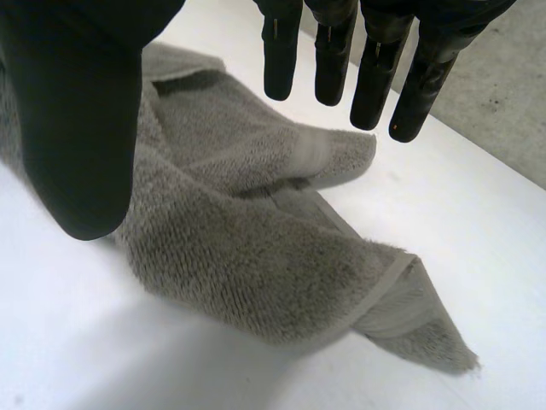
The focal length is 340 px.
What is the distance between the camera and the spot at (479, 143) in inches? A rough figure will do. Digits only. 25
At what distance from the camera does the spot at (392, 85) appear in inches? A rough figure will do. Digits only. 27
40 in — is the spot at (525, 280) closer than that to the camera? Yep
